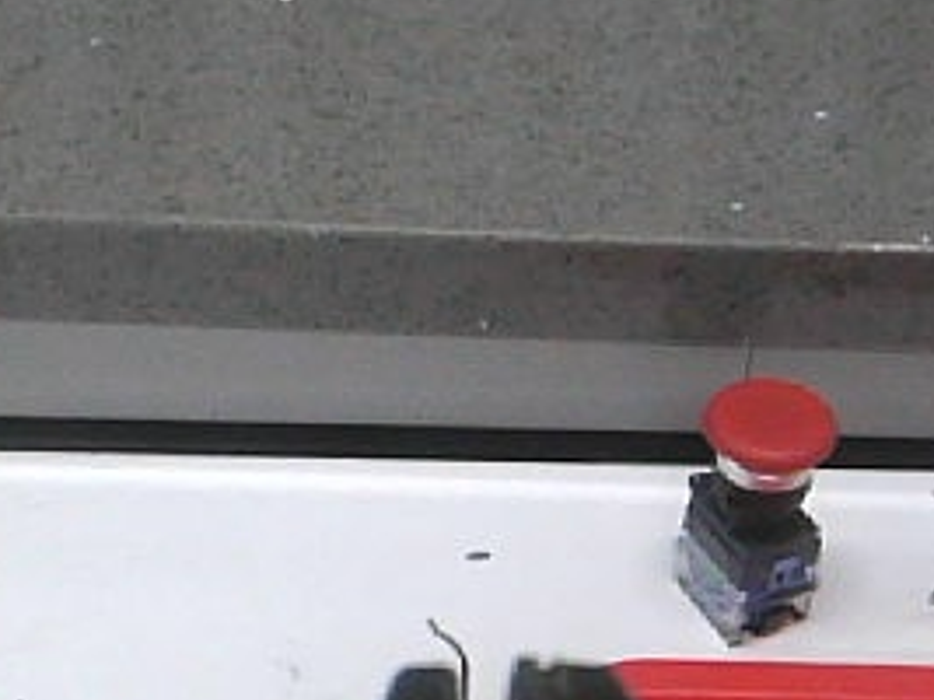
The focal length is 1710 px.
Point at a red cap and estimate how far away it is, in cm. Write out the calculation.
Pixel: (771, 425)
Edges: (718, 392), (825, 460)
Span in pixels = √((825 - 718)² + (460 - 392)²) = 127 px
Real span ≈ 3.8 cm
Distance from the camera = focal length × real span / span in pixels = 1710 × 3.8 / 127 = 51.2 cm
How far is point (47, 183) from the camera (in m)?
0.534
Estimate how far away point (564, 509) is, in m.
0.570
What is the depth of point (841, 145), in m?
0.571
